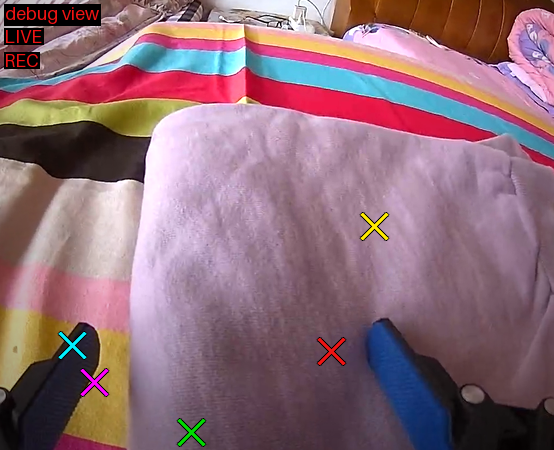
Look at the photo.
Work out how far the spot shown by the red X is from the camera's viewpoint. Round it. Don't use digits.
four inches
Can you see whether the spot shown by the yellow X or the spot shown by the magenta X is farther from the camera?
the spot shown by the yellow X
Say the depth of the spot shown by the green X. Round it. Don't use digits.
three inches
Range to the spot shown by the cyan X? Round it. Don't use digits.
three inches
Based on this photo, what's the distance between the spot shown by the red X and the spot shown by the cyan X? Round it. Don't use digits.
three inches
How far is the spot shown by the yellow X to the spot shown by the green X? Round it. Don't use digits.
four inches
